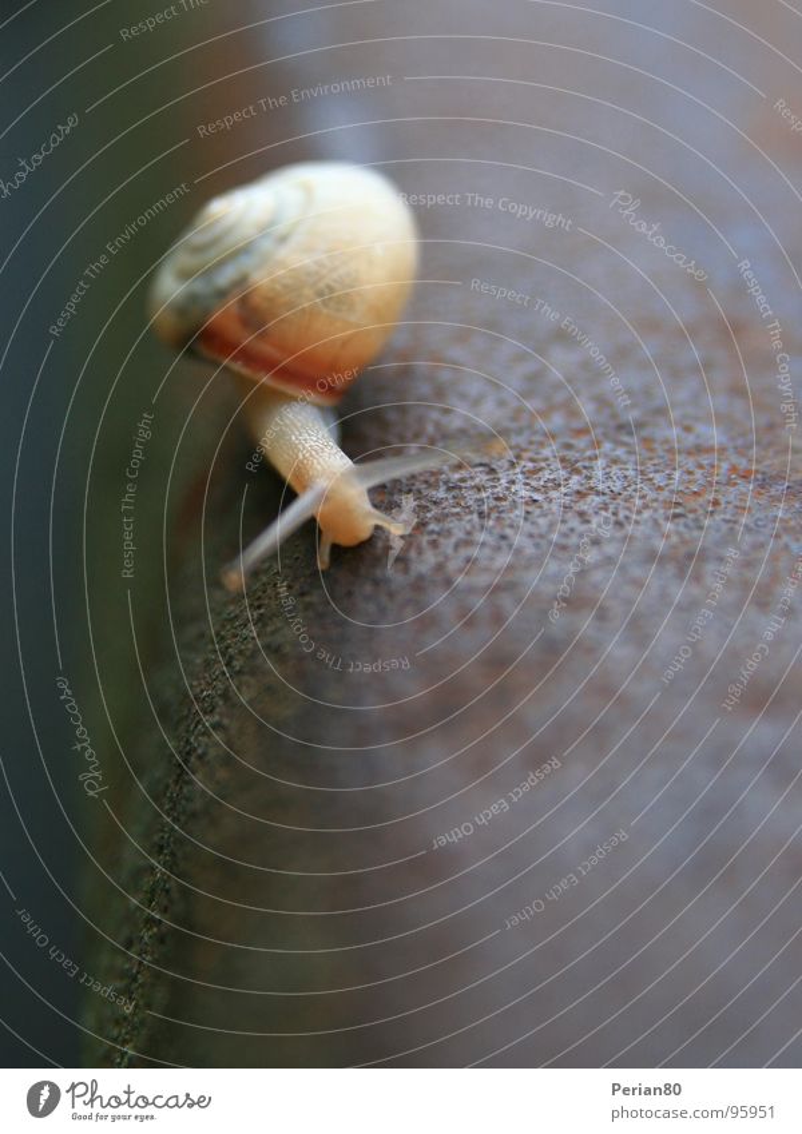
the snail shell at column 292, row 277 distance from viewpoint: 8.3 centimeters
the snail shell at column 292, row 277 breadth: 1.5 centimeters
